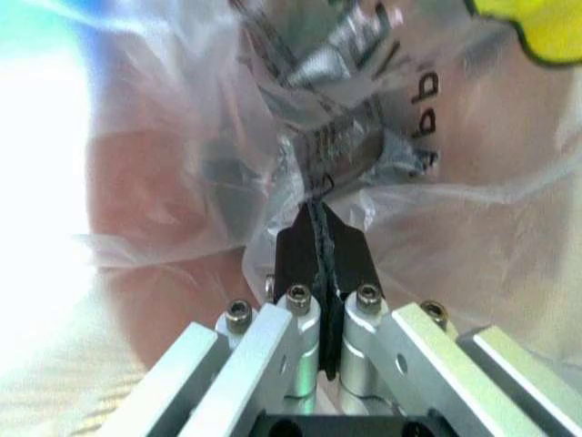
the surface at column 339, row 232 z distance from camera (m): 0.121
